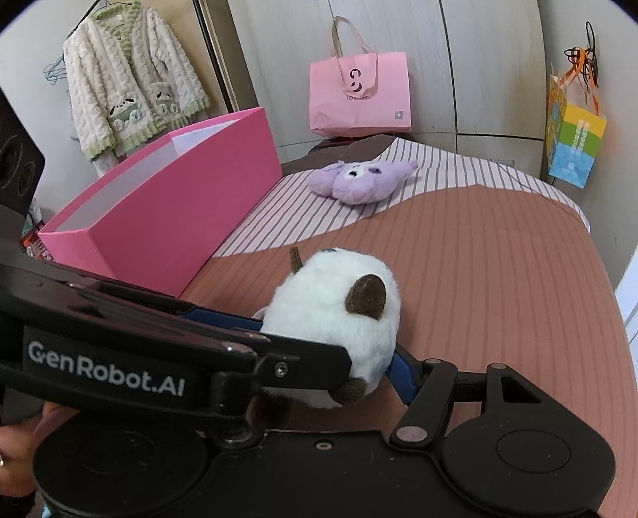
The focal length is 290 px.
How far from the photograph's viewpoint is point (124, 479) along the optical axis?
0.119 feet

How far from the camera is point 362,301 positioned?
10.6cm

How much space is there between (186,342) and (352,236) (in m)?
0.23

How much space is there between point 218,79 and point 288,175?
61.0 cm

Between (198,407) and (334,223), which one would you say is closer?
(198,407)

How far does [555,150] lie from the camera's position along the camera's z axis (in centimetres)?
46.6

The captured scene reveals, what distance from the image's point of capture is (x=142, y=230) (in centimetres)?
21.2

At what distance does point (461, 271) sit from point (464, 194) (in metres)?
0.13

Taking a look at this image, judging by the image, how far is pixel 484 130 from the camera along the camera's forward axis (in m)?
0.81

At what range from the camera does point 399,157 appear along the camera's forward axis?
43.4 centimetres

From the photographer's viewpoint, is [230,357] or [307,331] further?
[307,331]

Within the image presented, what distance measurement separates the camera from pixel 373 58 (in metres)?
0.70

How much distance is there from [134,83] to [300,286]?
1.18 m

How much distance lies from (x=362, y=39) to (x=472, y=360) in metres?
0.99

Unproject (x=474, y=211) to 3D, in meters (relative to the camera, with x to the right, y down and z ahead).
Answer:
(0.154, -0.071, 0.269)

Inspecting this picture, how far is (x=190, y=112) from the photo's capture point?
96.7 centimetres

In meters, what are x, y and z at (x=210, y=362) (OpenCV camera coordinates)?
(-0.027, 0.019, 0.066)

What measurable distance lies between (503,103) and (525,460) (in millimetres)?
1086

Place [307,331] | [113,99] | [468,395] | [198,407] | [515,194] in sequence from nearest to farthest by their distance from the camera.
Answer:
[198,407], [468,395], [307,331], [515,194], [113,99]

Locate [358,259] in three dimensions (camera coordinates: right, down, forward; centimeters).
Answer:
(1.5, -0.9, 12.3)

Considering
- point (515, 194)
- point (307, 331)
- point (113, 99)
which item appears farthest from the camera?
point (113, 99)

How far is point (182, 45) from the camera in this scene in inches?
33.46
